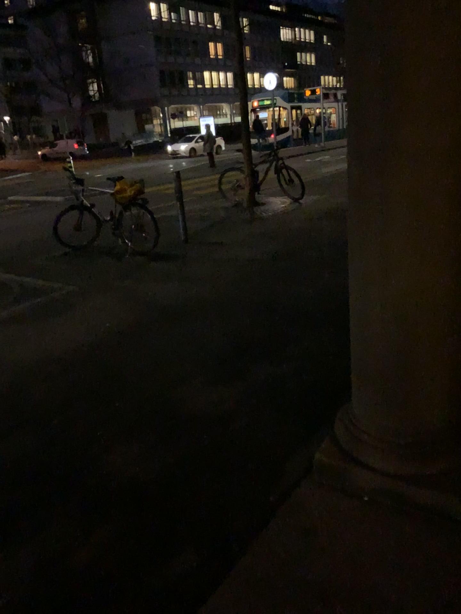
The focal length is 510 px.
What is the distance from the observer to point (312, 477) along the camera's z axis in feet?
6.89

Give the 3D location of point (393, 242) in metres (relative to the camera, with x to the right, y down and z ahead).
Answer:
(0.54, -0.19, 1.69)

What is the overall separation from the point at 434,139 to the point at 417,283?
46 centimetres

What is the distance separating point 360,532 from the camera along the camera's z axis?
180 cm

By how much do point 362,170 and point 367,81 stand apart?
27 cm

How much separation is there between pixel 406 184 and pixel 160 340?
8.05 feet

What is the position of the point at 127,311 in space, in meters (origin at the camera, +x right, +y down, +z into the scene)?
(-0.87, 0.10, 4.39)

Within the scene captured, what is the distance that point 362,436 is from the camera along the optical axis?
78.3 inches

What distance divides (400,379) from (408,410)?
0.13m

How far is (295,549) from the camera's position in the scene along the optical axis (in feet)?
5.79

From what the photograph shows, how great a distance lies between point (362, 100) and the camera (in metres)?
1.60

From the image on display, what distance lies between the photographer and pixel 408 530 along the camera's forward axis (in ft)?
5.88

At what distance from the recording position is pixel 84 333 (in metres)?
4.02

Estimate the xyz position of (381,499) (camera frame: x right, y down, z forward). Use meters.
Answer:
(0.57, 0.74, 1.91)

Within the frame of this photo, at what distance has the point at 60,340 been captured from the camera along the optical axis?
3916 mm

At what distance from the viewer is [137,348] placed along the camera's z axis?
3648 millimetres
